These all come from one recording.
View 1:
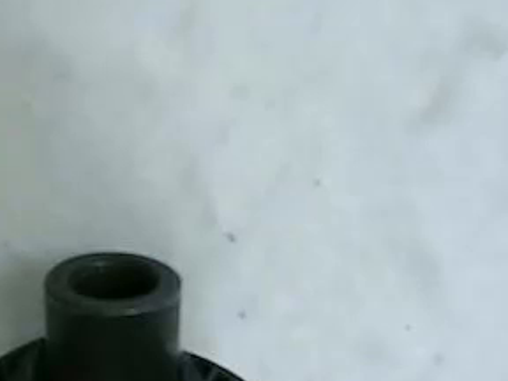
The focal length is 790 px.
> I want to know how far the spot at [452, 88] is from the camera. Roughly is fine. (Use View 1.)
12 centimeters.
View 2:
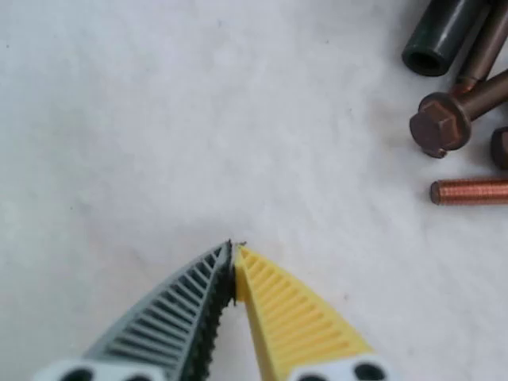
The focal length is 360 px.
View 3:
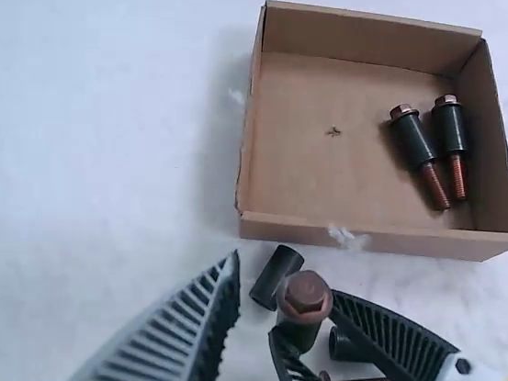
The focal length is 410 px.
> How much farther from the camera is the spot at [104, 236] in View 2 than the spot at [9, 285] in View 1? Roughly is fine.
4 centimeters.
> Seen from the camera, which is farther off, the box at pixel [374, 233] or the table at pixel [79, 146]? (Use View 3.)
The table.
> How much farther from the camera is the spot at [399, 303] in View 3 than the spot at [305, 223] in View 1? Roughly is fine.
13 centimeters.
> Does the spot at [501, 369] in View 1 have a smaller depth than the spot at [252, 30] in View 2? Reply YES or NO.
YES.
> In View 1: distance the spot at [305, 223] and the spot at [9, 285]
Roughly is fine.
5 centimeters.
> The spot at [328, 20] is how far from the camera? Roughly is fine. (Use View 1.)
12 centimeters.
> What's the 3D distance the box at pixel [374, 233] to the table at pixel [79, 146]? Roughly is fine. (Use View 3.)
20 centimeters.
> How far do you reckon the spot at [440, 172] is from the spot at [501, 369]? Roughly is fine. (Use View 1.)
3 centimeters.
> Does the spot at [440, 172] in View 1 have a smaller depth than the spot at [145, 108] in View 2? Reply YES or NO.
YES.
